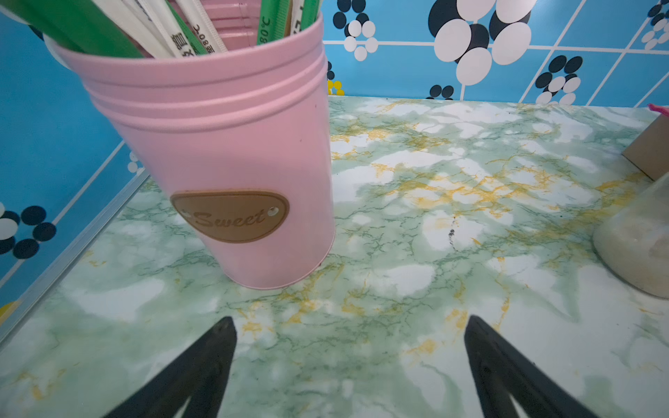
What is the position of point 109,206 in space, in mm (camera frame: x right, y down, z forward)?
(-298, 15, 291)

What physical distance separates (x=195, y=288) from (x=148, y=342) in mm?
38

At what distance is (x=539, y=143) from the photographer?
1.031 feet

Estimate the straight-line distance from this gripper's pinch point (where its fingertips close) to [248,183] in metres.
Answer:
0.073

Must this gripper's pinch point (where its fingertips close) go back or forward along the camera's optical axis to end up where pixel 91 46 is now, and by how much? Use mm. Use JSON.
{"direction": "back", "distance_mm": 23}

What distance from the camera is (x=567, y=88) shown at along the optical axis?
40.7 cm

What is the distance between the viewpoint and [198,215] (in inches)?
4.66

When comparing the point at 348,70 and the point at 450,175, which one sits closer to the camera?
the point at 450,175

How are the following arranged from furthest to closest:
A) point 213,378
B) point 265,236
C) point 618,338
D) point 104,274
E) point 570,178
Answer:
point 570,178, point 104,274, point 618,338, point 265,236, point 213,378

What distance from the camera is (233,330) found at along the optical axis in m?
0.096

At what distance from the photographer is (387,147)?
0.999 feet

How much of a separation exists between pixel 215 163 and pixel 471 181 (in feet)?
0.844

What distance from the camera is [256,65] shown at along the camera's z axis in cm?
8.0

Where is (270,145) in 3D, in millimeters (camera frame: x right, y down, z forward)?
(-34, -20, 101)

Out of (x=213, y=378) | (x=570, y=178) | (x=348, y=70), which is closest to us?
(x=213, y=378)

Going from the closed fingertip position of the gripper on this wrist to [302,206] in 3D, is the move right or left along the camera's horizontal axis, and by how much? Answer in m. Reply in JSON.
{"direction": "left", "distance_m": 0.026}

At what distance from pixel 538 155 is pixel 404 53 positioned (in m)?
0.244

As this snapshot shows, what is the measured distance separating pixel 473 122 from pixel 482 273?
9.13 inches

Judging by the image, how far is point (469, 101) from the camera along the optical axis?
386 mm

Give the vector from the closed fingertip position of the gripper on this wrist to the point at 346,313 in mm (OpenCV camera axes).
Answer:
(-1, 32, 79)

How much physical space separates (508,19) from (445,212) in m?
0.316

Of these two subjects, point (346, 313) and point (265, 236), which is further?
point (346, 313)

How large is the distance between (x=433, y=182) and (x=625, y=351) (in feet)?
0.590

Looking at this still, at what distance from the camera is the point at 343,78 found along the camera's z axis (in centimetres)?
41.4

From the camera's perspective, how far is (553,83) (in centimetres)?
40.2

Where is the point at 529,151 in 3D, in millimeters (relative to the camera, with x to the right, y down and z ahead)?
(232, -50, 302)

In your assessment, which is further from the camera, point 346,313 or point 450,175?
point 450,175
